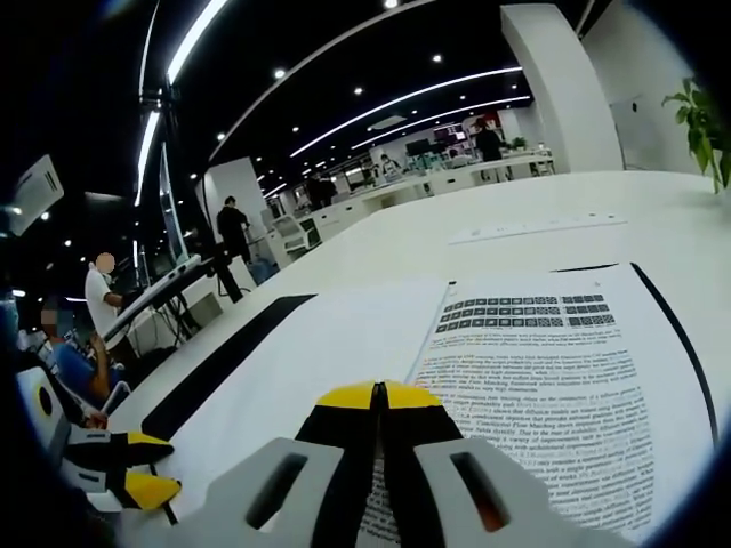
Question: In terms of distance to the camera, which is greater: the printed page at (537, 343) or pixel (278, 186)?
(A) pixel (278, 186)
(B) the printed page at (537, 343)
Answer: A

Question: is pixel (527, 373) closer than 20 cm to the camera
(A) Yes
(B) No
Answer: A

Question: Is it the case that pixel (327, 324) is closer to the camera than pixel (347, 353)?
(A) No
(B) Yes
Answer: A

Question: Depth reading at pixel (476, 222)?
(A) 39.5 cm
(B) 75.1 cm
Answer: A

